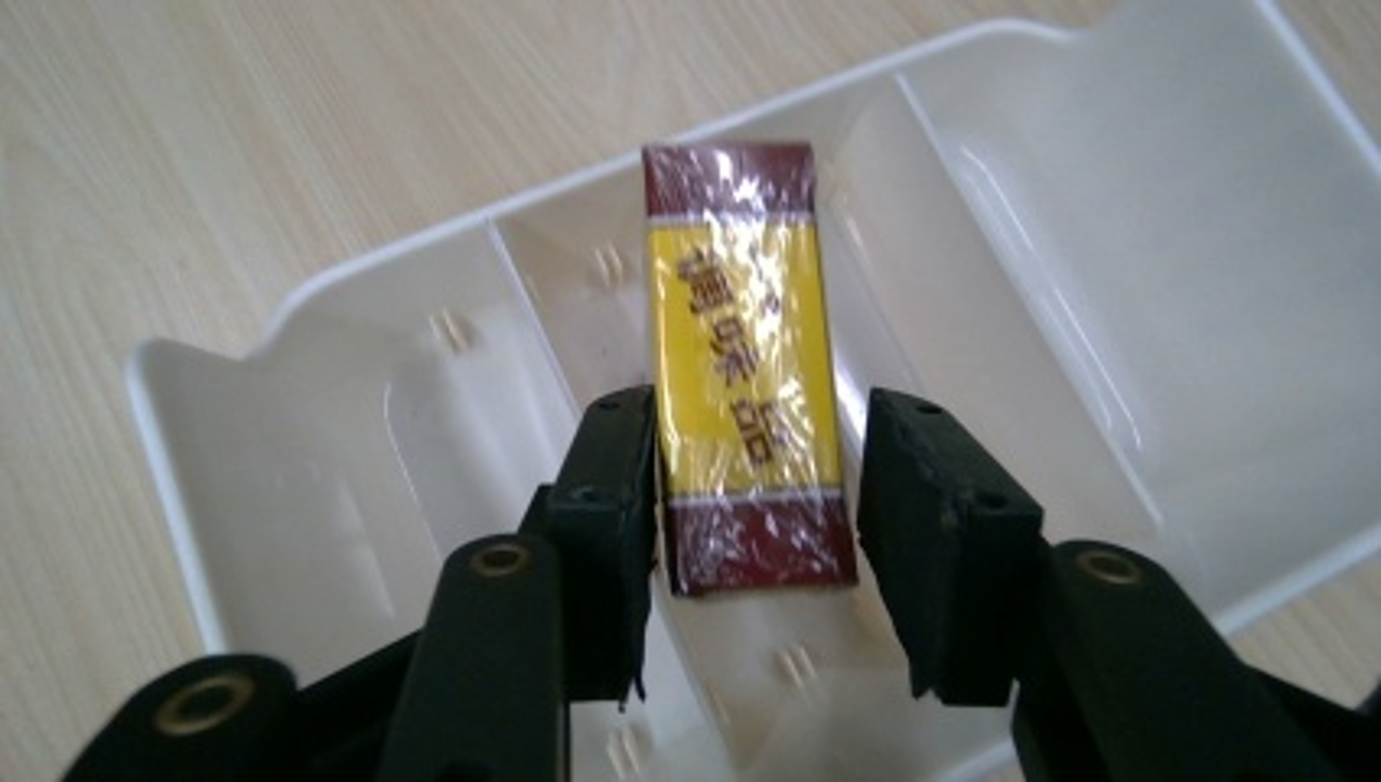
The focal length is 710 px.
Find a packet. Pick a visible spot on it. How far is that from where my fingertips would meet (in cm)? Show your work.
Where the fingertips would meet: pixel (745, 432), depth ≈ 11.2 cm
Packet: pixel (754, 516), depth ≈ 9.0 cm
Forward = object depth - fingertip depth = 9.0 - 11.2 = -2.2 cm
Right of the fingertips ≈ -0.1 cm
Down from the fingertips ≈ 0.9 cm
Distance = sqrt(forward^2 + right^2 + down^2) = sqrt((-2.2)^2 + (-0.1)^2 + 0.9^2) = 2.4 cm
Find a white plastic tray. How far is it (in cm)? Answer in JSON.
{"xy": [1099, 187], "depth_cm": 20.2}
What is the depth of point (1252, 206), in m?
0.165
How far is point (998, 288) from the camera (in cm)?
22.4
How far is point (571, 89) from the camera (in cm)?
23.5
